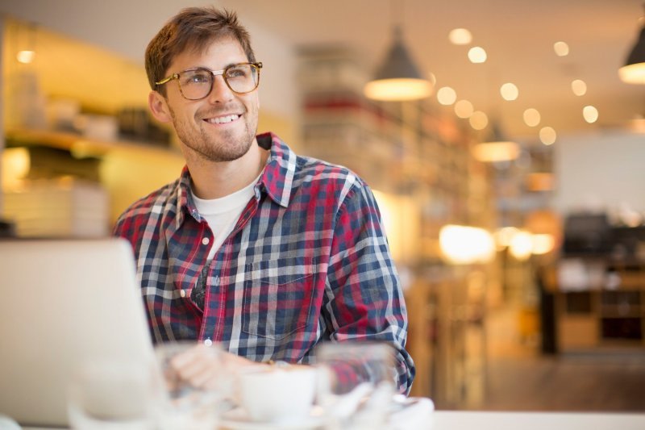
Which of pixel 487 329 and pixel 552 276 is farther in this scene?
pixel 487 329

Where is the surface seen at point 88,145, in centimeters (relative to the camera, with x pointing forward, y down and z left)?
(567, -51, 171)

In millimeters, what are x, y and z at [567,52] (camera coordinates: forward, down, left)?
(9031, -1886, -2848)

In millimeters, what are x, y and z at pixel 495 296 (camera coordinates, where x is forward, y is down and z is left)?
(15445, 1621, -3442)

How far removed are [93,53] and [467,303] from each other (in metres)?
3.52

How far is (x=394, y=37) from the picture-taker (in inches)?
233

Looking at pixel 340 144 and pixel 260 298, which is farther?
pixel 340 144

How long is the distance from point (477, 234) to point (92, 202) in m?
9.45

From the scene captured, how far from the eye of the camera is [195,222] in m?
1.81

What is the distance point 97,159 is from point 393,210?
16.5 ft

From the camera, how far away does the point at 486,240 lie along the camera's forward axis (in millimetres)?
14375

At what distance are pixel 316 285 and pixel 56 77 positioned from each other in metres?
4.64

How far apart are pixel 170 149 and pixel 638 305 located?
18.0ft

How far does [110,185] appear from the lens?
21.0 ft

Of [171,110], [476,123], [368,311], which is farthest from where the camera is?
[476,123]

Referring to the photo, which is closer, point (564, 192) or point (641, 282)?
point (641, 282)

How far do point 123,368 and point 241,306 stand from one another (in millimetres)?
791

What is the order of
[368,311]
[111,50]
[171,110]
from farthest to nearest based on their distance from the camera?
[111,50] > [171,110] > [368,311]

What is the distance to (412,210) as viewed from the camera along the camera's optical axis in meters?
10.7

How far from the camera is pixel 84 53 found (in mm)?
5258

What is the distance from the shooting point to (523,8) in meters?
7.25

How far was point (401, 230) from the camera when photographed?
10.4 metres

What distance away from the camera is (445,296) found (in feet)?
20.1
